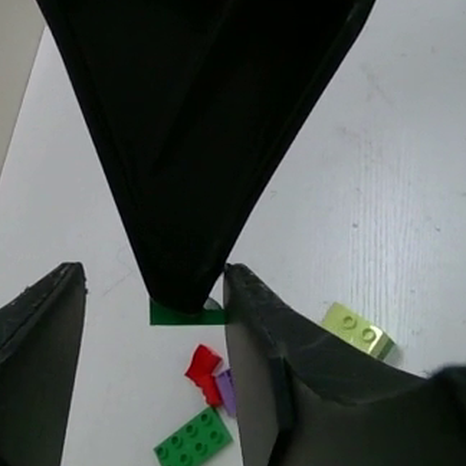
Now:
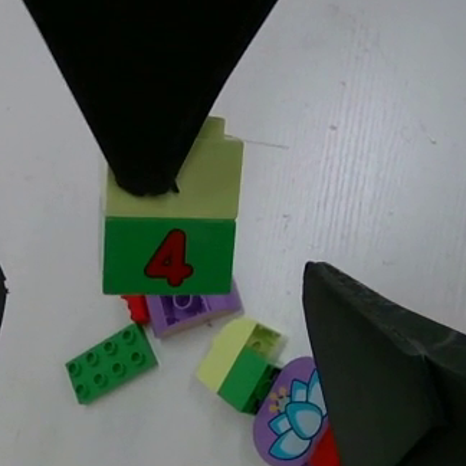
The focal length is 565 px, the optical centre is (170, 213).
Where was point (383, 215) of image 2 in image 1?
[406, 293]
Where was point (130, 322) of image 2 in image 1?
[205, 406]
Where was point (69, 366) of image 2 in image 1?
[157, 450]
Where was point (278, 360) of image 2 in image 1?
hidden
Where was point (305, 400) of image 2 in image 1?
hidden
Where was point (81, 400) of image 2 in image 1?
out of view
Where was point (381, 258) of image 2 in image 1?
[410, 329]
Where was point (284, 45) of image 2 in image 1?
[305, 163]
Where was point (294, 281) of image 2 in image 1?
hidden
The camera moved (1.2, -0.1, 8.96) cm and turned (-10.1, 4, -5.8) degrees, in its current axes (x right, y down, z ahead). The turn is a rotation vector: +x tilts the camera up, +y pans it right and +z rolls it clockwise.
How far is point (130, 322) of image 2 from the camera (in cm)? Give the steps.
In image 1: (205, 406)
Lens distortion: small
With the camera's turn undone = (205, 406) rotated by (10.1, -4, 5.8) degrees = (151, 301)
Parallax in x = 151 - 130 = 21 px
Pixels from centre = 151 - 170 = -19 px
Depth = (focal length * move right - pixels from centre * move ahead) / parallax = (565 * 1.2 - (-19) * 8.96) / 21 = (678 - (-170.24)) / 21 = 848.24 / 21 = 40.4 cm
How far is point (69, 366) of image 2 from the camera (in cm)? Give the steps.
In image 1: (157, 450)
Lens distortion: small
With the camera's turn undone = (157, 450) rotated by (10.1, -4, 5.8) degrees = (101, 337)
Parallax in x = 101 - 69 = 32 px
Pixels from centre = 101 - 170 = -69 px
Depth = (focal length * move right - pixels from centre * move ahead) / parallax = (565 * 1.2 - (-69) * 8.96) / 32 = (678 - (-618.24)) / 32 = 1296.24 / 32 = 40.5 cm
